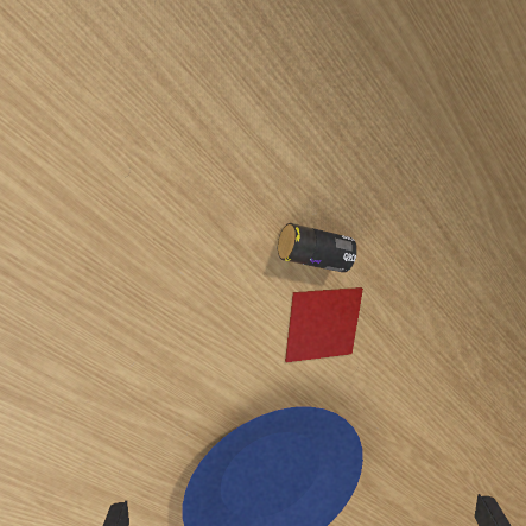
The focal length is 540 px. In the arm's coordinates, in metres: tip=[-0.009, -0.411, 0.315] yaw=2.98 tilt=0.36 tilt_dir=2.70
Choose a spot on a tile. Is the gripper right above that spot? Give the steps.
Tile: at (323, 323)
Spot straight below the gripper: (163, 256)
Error right in the picture: about 0.118 m
Error up in the picture: about -0.071 m
Picture right, in the arm's axes = (cos(yaw), sin(yaw)) = (cos(2.98), sin(2.98)) = (-0.987, 0.161)
Picture up, in the arm's axes = (-sin(yaw), cos(yaw)) = (-0.161, -0.987)
Move = error right * picture right + error up * picture up = 0.118 * (-0.987, 0.161) + (-0.071) * (-0.161, -0.987) = (-0.105, 0.089) m
Target = tip + move = (-0.009, -0.411) + (-0.105, 0.089) = (-0.114, -0.322) m
Length of the move = sqrt((-0.105)^2 + 0.089^2) = 0.138 m
Lined up (within 0.02 m)? 0.138 >= 0.02, so no
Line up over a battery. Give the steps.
Battery: at (316, 248)
Spot straight below the gripper: (163, 256)
Error right in the picture: about 0.098 m
Error up in the picture: about 0.002 m
Picture right, in the arm's axes = (cos(yaw), sin(yaw)) = (cos(2.98), sin(2.98)) = (-0.987, 0.161)
Picture up, in the arm's axes = (-sin(yaw), cos(yaw)) = (-0.161, -0.987)
Move = error right * picture right + error up * picture up = 0.098 * (-0.987, 0.161) + 0.002 * (-0.161, -0.987) = (-0.097, 0.014) m
Target = tip + move = (-0.009, -0.411) + (-0.097, 0.014) = (-0.106, -0.397) m
Length of the move = sqrt((-0.097)^2 + 0.014^2) = 0.098 m
Lined up before moving (within 0.02 m)? 0.098 >= 0.02, so no
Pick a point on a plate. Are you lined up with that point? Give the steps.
Plate: at (272, 483)
Spot straight below the gripper: (163, 256)
Error right in the picture: about 0.077 m
Error up in the picture: about -0.219 m
Picture right, in the arm's axes = (cos(yaw), sin(yaw)) = (cos(2.98), sin(2.98)) = (-0.987, 0.161)
Picture up, in the arm's axes = (-sin(yaw), cos(yaw)) = (-0.161, -0.987)
Move = error right * picture right + error up * picture up = 0.077 * (-0.987, 0.161) + (-0.219) * (-0.161, -0.987) = (-0.041, 0.229) m
Target = tip + move = (-0.009, -0.411) + (-0.041, 0.229) = (-0.050, -0.182) m
Length of the move = sqrt((-0.041)^2 + 0.229^2) = 0.233 m
Lined up (within 0.02 m)? 0.233 >= 0.02, so no
